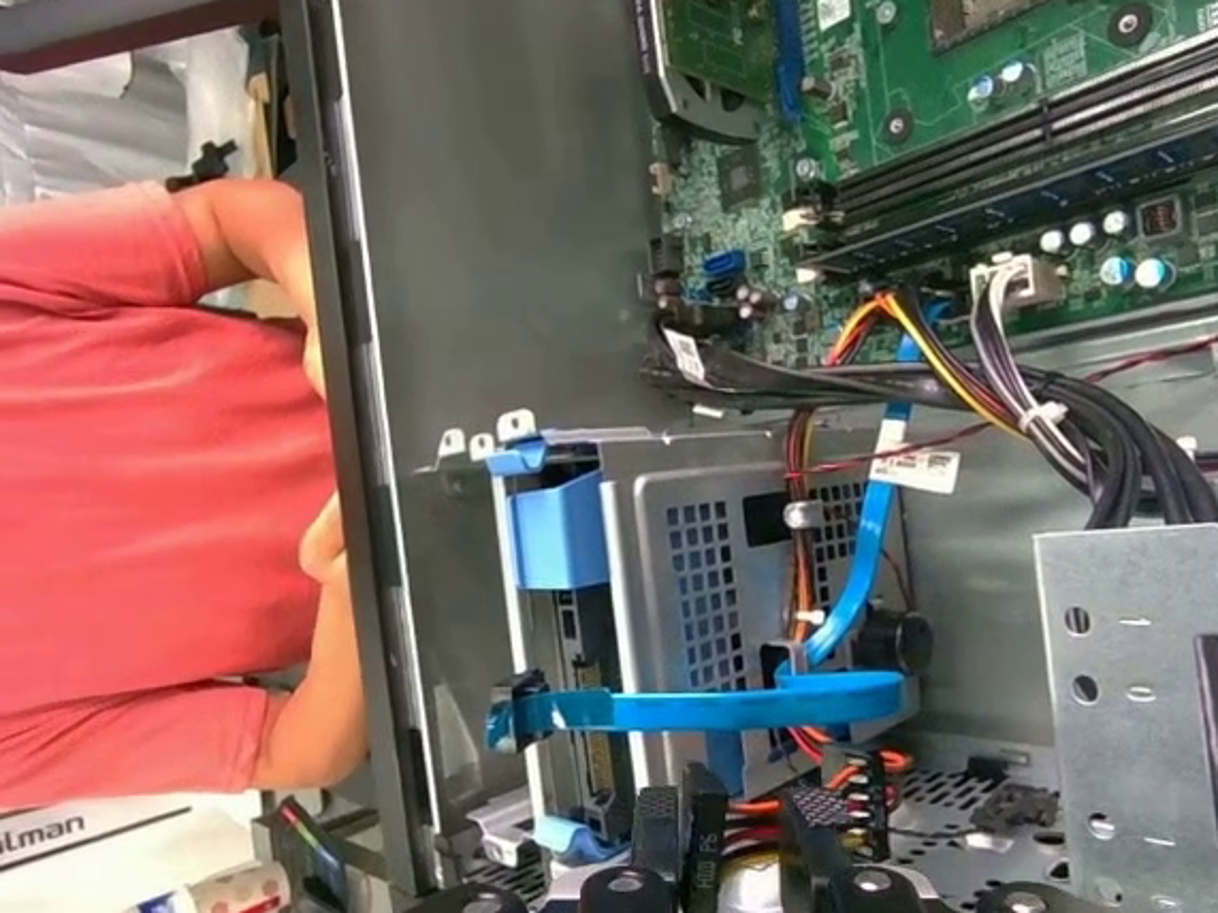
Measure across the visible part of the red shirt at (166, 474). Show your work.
Actual size ≈ 49.8 cm
Endpoints: (166, 195), (166, 790)
Apparent size = 790 - 195 = 595 px
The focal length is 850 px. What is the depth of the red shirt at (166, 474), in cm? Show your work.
Depth = focal length × actual size / apparent size = 850 × 49.8 / 595 = 71.1 cm
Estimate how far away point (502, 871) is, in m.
0.250
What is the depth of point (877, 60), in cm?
29.6
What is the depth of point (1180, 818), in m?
0.115
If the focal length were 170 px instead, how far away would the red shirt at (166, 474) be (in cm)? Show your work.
Depth = focal length × actual size / apparent size = 170 × 49.8 / 595 = 14.2 cm
